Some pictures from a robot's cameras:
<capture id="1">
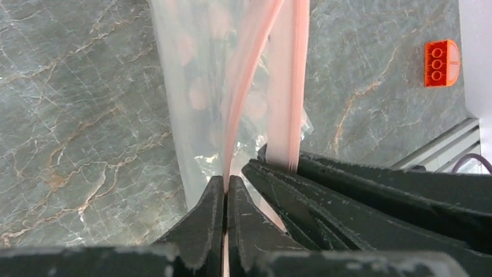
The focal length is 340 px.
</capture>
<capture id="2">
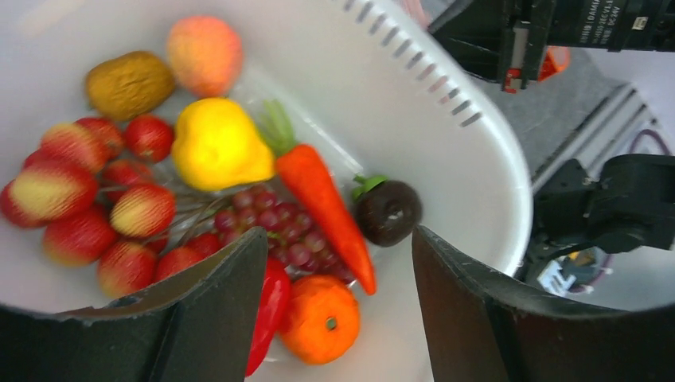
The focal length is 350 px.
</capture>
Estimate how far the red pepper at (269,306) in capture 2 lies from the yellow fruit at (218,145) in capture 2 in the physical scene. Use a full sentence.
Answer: The Euclidean distance from the yellow fruit at (218,145) in capture 2 to the red pepper at (269,306) in capture 2 measures 12 centimetres.
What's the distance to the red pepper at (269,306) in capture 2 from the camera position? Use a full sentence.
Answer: From the look of it, the red pepper at (269,306) in capture 2 is 25 centimetres from the camera.
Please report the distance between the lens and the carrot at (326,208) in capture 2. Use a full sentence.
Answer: Along the camera's viewing axis, the carrot at (326,208) in capture 2 is 29 centimetres out.
